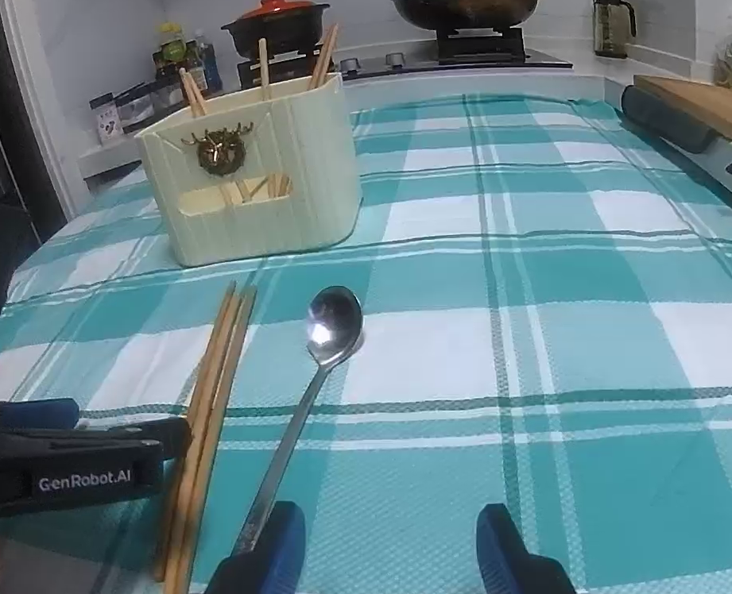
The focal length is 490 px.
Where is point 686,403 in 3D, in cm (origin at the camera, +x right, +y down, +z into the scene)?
(15.2, 4.5, 19.1)

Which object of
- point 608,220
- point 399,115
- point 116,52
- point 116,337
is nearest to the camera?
point 116,337

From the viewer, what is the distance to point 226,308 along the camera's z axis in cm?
32.4

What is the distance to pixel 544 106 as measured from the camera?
713 millimetres

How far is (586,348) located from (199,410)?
8.09 inches

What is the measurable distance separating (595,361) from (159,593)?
0.752 ft

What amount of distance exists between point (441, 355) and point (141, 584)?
18.2cm

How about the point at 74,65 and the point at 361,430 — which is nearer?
the point at 361,430

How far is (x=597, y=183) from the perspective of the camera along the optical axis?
42.4cm

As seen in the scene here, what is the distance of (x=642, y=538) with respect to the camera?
0.142 m

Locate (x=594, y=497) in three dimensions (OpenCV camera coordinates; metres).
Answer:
(0.089, 0.075, 0.163)

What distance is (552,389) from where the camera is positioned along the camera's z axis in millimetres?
217

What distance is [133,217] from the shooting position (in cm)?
57.2

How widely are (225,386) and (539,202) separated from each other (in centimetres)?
29.4

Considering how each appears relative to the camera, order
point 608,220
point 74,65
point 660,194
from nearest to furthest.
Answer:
1. point 608,220
2. point 660,194
3. point 74,65

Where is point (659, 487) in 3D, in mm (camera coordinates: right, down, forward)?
(117, 72, 158)

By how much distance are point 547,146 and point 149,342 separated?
0.473 metres

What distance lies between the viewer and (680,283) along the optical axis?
0.893 feet

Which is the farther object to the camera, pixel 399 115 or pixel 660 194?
pixel 399 115

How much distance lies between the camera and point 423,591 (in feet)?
0.473

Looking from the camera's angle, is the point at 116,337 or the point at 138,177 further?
the point at 138,177

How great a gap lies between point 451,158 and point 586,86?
0.388 m

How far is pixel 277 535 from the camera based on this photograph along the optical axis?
94 mm
